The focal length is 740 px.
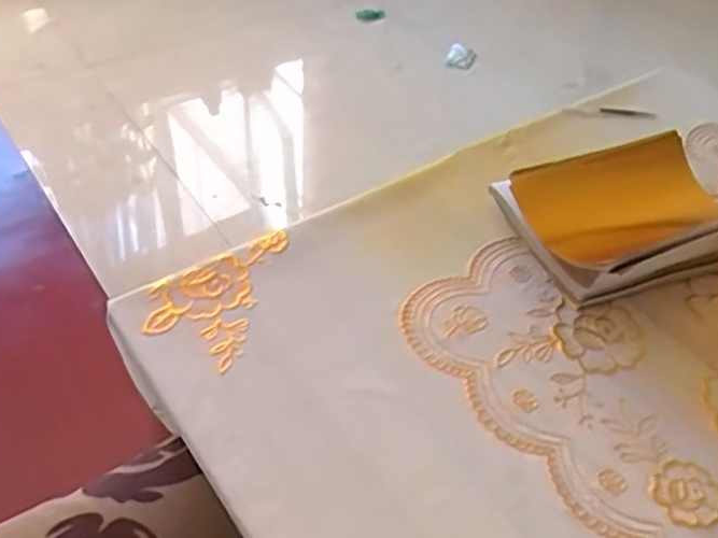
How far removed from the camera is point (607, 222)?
539 millimetres

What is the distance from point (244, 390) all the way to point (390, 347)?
0.11 m

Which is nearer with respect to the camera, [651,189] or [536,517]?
[536,517]

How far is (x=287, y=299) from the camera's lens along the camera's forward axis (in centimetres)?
56.8

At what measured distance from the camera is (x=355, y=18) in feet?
5.82

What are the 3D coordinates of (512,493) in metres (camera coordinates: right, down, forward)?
(0.098, 0.142, 0.464)

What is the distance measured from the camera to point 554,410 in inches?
20.00

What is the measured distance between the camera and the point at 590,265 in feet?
1.71

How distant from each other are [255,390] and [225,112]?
7.280ft

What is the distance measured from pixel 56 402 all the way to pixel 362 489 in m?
0.44

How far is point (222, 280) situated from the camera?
573mm

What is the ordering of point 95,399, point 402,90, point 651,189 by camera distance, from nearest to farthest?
point 651,189 < point 95,399 < point 402,90

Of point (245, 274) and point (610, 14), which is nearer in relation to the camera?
point (245, 274)

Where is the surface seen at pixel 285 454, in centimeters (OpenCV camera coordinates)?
(-4.7, 12.0, 48.1)

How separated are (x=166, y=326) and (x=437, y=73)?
1274 mm

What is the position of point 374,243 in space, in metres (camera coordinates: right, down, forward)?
(0.013, -0.021, 0.605)

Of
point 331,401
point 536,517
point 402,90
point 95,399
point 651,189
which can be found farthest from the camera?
point 402,90

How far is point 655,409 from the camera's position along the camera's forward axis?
510 mm

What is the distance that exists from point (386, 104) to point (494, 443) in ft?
4.40

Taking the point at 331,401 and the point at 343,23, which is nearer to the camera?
the point at 331,401

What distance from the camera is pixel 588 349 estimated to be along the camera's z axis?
54.4 cm

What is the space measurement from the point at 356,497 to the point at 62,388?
17.31 inches

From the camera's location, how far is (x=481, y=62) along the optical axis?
5.498 ft
